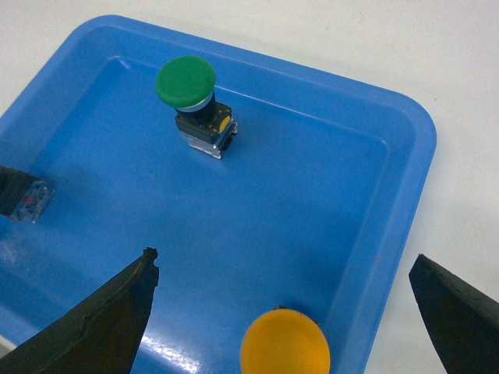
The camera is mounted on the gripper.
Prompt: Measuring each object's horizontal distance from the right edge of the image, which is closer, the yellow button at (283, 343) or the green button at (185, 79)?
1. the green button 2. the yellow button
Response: 2

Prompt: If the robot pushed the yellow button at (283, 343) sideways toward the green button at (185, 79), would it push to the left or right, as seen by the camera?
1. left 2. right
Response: 1

